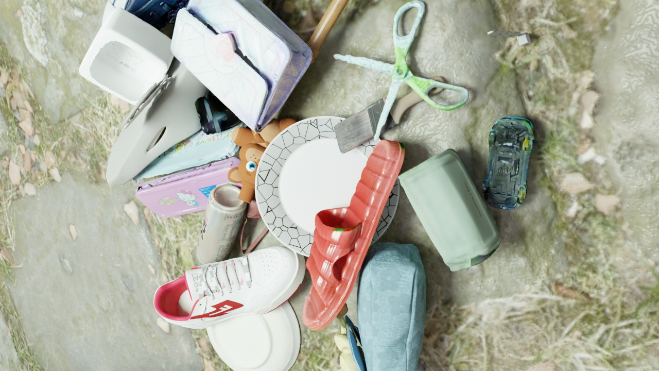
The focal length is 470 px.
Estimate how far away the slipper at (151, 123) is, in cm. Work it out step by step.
Opposite edges: (192, 74), (110, 185)
Physical size parallel to the image plane ≈ 21.0 cm
Size in the image = √((192 − 110)² + (185 − 74)²) = 138 px
Distance = focal length × physical size / size in the image = 470 × 21.0 / 138 = 71.5 cm
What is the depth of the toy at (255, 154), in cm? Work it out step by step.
Opposite edges: (290, 117), (243, 201)
Physical size parallel to the image plane ≈ 13.1 cm
Size in the image = √((290 − 243)² + (201 − 117)²) = 96 px
Distance = focal length × physical size / size in the image = 470 × 13.1 / 96 = 64.1 cm
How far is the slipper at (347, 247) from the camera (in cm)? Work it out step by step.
Opposite edges: (383, 140), (308, 328)
Physical size parallel to the image plane ≈ 24.5 cm
Size in the image = √((383 − 308)² + (328 − 140)²) = 202 px
Distance = focal length × physical size / size in the image = 470 × 24.5 / 202 = 57.0 cm
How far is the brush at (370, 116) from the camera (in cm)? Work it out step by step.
Opposite edges: (338, 146), (443, 88)
Physical size parallel to the image plane ≈ 14.7 cm
Size in the image = √((443 − 338)² + (146 − 88)²) = 120 px
Distance = focal length × physical size / size in the image = 470 × 14.7 / 120 = 57.6 cm
